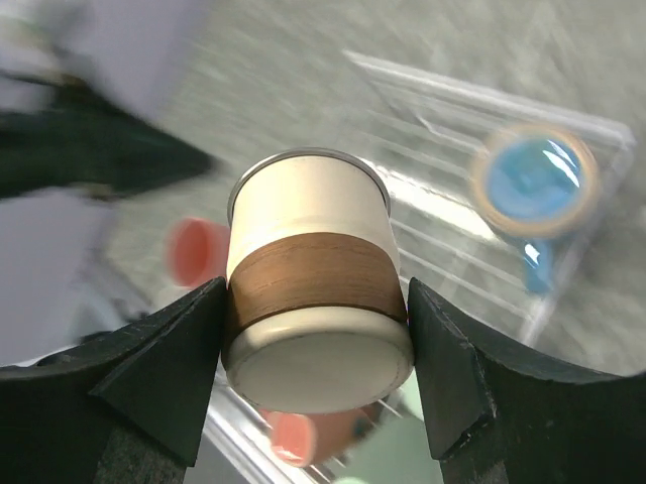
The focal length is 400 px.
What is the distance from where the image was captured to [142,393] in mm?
85

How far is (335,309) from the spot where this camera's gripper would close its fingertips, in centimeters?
3.4

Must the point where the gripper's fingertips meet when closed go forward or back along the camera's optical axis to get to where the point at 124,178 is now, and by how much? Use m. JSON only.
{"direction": "forward", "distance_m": 0.126}

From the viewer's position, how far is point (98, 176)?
0.871ft

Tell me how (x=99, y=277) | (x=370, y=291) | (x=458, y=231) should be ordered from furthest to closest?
(x=99, y=277)
(x=458, y=231)
(x=370, y=291)

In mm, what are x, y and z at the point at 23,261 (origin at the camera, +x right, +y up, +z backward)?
(-538, -39, -687)

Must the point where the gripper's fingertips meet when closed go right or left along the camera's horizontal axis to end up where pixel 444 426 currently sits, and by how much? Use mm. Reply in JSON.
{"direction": "right", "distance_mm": 35}

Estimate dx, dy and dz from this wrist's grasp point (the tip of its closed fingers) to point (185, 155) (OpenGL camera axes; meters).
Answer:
(-0.104, 0.082, -0.148)

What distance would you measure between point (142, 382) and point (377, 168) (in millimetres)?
450

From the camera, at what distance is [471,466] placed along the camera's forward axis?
0.273 ft

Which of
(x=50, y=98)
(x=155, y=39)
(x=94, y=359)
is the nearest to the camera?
(x=94, y=359)

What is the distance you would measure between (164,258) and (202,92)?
29.1cm

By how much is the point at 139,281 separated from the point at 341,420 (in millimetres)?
491

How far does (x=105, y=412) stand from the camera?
7.2 centimetres

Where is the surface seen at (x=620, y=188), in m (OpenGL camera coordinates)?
(0.284, 0.051, -0.385)

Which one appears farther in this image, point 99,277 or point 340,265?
point 99,277

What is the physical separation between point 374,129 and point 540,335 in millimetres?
308

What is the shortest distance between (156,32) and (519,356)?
0.79 m

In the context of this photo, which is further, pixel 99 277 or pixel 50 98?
pixel 99 277

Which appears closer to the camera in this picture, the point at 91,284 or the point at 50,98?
the point at 50,98

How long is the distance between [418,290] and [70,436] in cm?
10.1

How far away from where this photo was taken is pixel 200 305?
12.0cm

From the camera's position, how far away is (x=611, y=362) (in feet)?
1.23

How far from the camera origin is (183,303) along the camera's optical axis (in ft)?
0.38

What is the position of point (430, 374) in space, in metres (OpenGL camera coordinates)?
(0.030, -0.040, -0.117)

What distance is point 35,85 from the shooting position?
25.7 cm

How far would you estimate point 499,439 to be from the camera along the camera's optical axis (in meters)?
0.07
